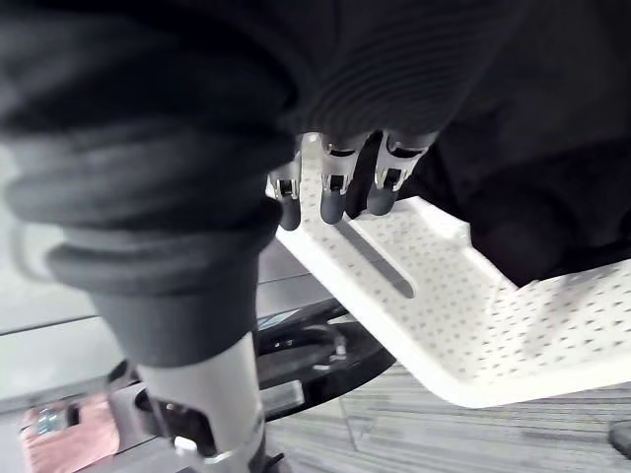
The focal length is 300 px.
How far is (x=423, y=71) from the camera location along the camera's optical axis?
6.4 centimetres

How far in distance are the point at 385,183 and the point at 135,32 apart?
0.433 ft

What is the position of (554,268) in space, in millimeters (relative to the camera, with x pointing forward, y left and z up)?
(279, -232, -17)

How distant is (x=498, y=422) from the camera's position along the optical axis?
0.656 m

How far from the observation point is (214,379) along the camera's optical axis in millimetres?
69

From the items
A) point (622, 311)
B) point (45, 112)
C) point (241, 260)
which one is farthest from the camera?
point (622, 311)

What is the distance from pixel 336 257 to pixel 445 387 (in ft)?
0.464

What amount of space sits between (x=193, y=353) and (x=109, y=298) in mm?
20

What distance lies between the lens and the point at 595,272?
0.801ft

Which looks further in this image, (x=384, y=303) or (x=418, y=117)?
(x=384, y=303)

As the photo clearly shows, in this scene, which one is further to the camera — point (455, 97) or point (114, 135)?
point (455, 97)

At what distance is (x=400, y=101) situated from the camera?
71 mm

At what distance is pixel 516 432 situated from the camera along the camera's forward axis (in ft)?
2.077

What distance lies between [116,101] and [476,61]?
70 mm

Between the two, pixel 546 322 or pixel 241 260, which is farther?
pixel 546 322

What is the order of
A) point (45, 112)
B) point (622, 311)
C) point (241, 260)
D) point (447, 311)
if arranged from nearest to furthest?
point (45, 112)
point (241, 260)
point (622, 311)
point (447, 311)

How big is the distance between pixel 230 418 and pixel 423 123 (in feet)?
0.303

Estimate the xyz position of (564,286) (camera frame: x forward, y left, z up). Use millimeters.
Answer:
(261, -226, -32)

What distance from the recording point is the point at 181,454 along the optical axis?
7.7 centimetres

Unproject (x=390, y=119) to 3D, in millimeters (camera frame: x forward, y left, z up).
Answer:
(76, -21, 33)

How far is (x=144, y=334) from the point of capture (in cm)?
6.1

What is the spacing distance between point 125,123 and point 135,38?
11 millimetres

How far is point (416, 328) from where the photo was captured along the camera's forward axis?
10.35 inches
